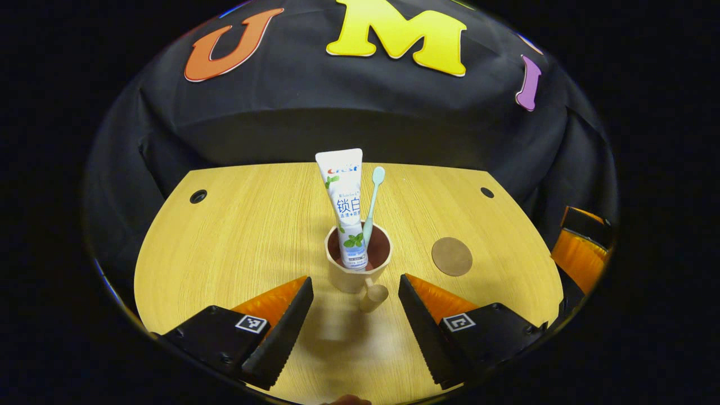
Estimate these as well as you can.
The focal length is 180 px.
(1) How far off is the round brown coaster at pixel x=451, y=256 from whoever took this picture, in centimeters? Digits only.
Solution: 28.6
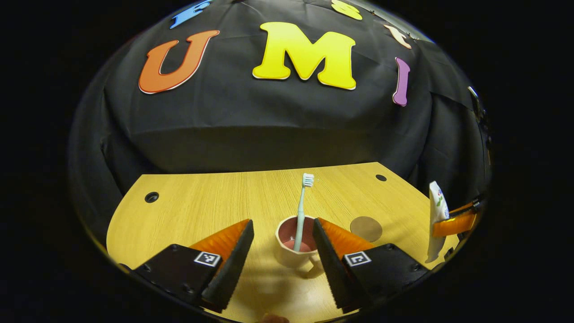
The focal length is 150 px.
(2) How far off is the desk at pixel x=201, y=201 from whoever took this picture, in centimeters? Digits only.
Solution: 34.4
